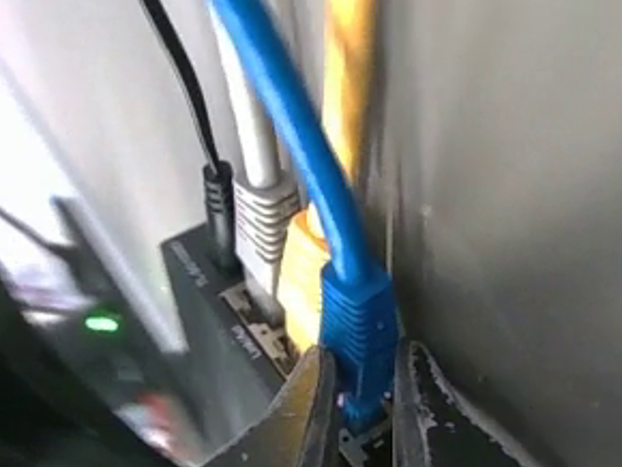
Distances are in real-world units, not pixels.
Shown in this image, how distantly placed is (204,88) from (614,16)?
0.430 ft

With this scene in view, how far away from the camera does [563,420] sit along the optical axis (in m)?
0.117

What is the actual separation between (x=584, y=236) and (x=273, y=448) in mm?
43

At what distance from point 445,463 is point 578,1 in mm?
50

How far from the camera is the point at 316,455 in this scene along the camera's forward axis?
0.095 meters

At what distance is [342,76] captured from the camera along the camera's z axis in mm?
122

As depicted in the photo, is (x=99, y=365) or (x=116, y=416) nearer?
(x=116, y=416)

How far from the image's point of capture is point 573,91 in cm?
8.6

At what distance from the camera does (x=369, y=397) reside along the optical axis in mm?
143

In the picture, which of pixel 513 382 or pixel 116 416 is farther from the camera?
pixel 116 416

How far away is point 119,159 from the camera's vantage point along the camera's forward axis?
1.077 ft

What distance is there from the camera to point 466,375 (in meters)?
0.139

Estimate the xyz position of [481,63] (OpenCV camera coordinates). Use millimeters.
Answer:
(20, -20, 98)

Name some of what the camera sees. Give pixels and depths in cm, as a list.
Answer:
- switch (232,324): 17.6 cm
- blue plug (359,324): 13.4 cm

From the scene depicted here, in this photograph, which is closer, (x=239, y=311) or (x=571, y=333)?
(x=571, y=333)

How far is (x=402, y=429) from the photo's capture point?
0.123 m

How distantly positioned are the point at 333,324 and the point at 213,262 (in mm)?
55

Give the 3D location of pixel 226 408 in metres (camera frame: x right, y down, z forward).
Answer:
(-0.020, 0.042, 0.203)
